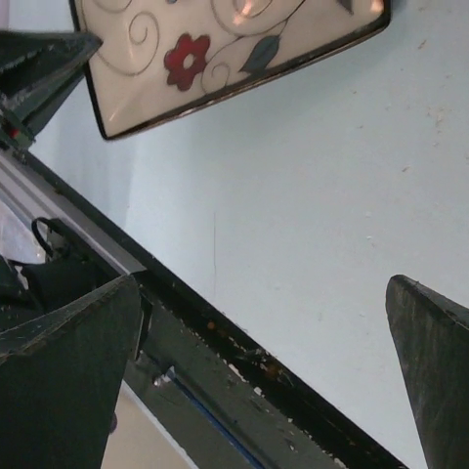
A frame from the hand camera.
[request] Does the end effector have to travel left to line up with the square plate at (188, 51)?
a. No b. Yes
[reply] b
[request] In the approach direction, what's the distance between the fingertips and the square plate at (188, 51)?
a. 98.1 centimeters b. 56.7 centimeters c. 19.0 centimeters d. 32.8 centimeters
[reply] c
